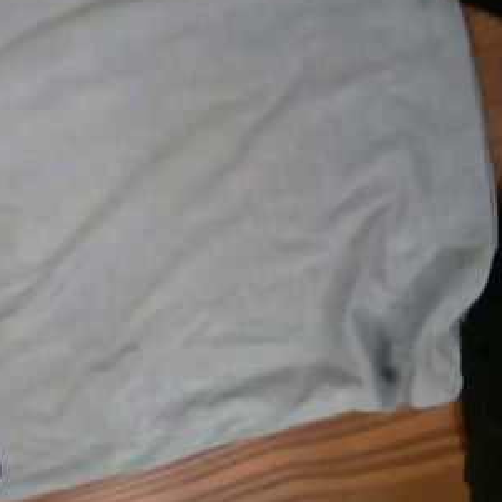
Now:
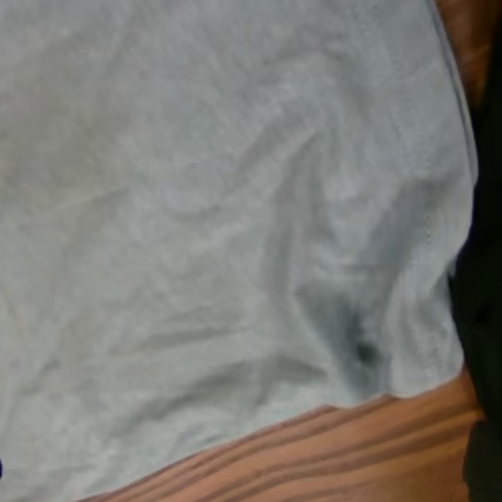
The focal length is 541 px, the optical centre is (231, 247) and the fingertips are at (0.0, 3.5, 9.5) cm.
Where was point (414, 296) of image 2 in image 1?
[437, 330]
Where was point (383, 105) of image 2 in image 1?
[439, 192]
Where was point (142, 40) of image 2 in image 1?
[286, 114]
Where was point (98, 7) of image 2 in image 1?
[260, 86]
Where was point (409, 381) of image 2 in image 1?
[424, 394]
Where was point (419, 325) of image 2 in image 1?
[437, 353]
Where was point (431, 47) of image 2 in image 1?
[479, 161]
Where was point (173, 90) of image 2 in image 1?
[296, 152]
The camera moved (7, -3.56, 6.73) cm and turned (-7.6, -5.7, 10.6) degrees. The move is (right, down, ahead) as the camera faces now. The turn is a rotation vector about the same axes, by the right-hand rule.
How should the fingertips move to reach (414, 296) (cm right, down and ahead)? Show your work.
In image 1: (437, 330)
Lens distortion: small
With the camera's turn undone = (437, 330) rotated by (7.6, 5.7, -10.6) degrees = (505, 214)
Disparity in x = 505 - 414 = 91 px
Pixels from centre = 505 - 231 = 274 px
Depth = (focal length × move right - pixels from centre × move ahead) / disparity = (541 × 7 - 274 × 6.73) / 91 = (3787 - 1844.02) / 91 = 1942.98 / 91 = 21.4 cm
Right of the camera = (x - centre x) × depth / focal length = (414 - 231) × 21.4 / 541 = 7.2 cm
Down from the camera = (y - centre y) × depth / focal length = (296 - 247) × 21.4 / 541 = 1.9 cm
Offset = (right, down, depth) - fingertips = (7.2, 1.9, 21.4) - (0.0, 3.5, 9.5) = (7.2, -1.6, 11.9) cm
Between the fingers? no
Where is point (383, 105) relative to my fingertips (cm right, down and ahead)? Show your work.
In image 1: (439, 192)
Lens distortion: small
With the camera's turn undone = (439, 192) rotated by (7.6, 5.7, -10.6) degrees = (488, 68)
Disparity in x = 488 - 383 = 105 px
Pixels from centre = 488 - 231 = 257 px
Depth = (focal length × move right - pixels from centre × move ahead) / disparity = (541 × 7 - 257 × 6.73) / 105 = (3787 - 1729.61) / 105 = 2057.39 / 105 = 19.6 cm
Right of the camera = (x - centre x) × depth / focal length = (383 - 231) × 19.6 / 541 = 5.5 cm
Down from the camera = (y - centre y) × depth / focal length = (105 - 247) × 19.6 / 541 = -5.1 cm
Offset = (right, down, depth) - fingertips = (5.5, -5.1, 19.6) - (0.0, 3.5, 9.5) = (5.5, -8.6, 10.1) cm
Between the fingers? no
